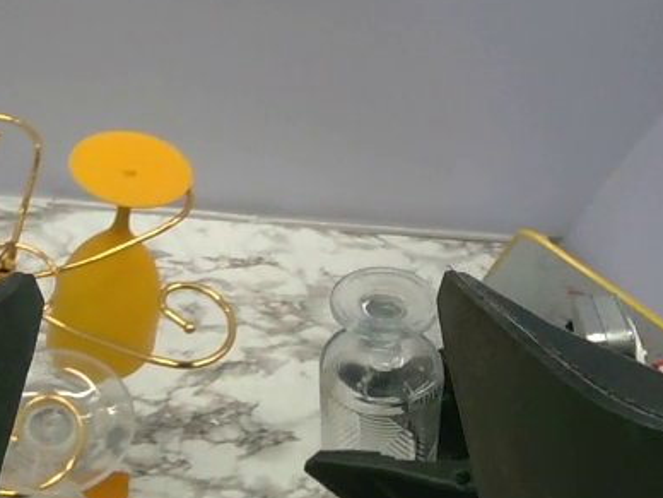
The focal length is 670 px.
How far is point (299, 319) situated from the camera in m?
0.841

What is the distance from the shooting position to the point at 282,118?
33.03 inches

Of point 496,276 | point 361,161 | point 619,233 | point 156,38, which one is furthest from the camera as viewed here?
point 619,233

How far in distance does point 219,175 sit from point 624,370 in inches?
32.09

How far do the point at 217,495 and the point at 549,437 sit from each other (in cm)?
60.2

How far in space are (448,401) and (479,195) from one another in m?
0.686

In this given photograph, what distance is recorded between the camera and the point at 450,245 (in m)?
1.061

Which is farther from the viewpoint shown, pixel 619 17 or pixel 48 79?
pixel 619 17

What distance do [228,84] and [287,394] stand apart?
0.363 metres

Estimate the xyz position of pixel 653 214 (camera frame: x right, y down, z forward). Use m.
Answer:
(0.483, -0.054, 1.050)

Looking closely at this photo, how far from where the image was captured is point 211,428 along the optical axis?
692mm

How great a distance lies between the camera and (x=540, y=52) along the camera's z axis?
873 millimetres

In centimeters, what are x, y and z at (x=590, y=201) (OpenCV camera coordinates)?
(42.7, -8.2, 114.9)

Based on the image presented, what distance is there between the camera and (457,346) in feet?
0.465

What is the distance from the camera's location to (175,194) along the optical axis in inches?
15.71

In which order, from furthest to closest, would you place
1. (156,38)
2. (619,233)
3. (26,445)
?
(619,233) > (156,38) > (26,445)

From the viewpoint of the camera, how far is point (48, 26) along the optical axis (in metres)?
0.663

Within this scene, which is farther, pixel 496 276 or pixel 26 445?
pixel 496 276

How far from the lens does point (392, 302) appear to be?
34.5 cm

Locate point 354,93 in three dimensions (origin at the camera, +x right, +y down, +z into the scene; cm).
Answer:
(2.8, -19.7, 83.9)

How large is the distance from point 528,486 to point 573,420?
0.067ft

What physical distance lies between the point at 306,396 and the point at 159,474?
19.2 centimetres

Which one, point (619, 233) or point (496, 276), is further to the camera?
point (619, 233)
